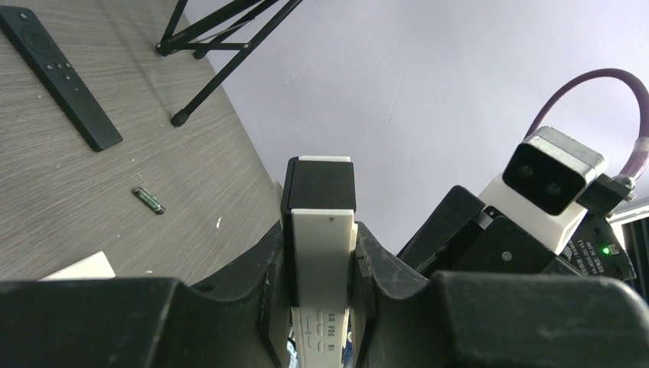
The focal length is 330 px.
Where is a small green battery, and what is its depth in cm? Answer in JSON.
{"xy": [147, 198], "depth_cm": 39.5}
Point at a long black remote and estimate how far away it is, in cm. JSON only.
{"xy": [21, 26], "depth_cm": 31.5}
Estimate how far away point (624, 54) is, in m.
0.68
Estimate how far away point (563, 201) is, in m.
0.20
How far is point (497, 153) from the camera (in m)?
0.77
